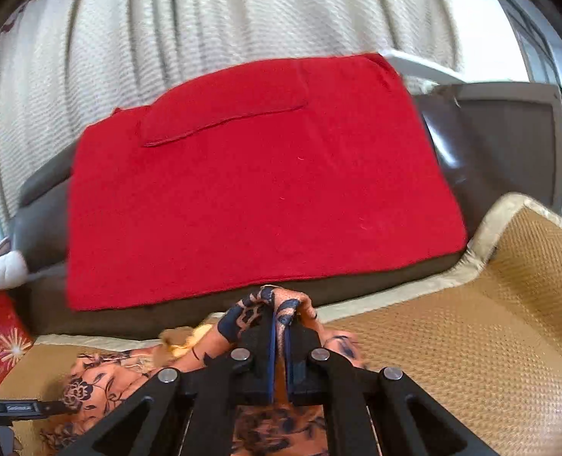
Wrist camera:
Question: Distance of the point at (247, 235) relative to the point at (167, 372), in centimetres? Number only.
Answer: 28.5

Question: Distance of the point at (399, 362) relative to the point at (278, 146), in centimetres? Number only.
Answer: 35.2

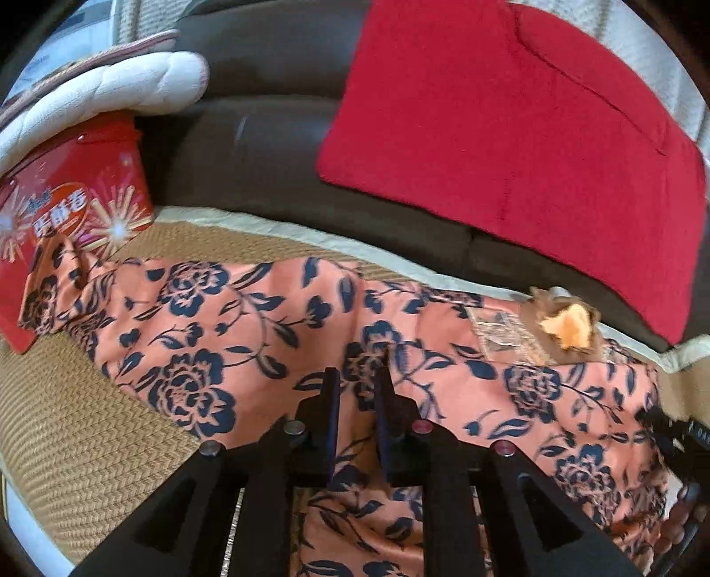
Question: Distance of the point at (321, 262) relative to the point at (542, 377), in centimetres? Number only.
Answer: 23.9

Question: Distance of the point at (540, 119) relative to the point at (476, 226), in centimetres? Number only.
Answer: 19.7

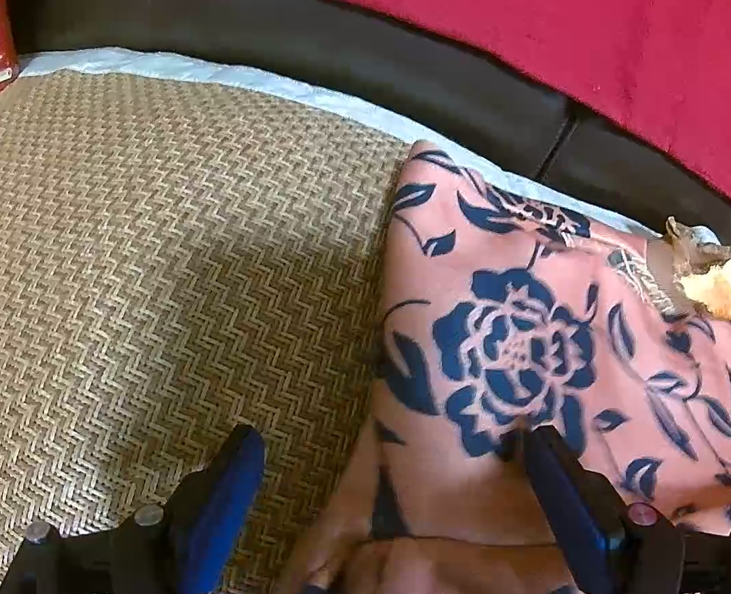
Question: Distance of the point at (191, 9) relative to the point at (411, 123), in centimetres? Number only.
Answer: 18.8

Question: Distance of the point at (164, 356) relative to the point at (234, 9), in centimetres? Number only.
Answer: 24.3

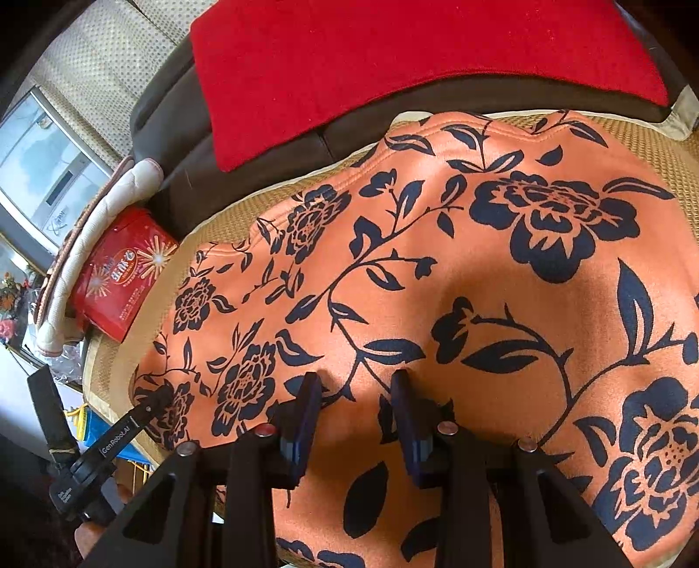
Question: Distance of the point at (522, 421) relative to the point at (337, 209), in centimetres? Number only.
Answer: 16.3

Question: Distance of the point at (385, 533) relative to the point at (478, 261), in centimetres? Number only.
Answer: 11.7

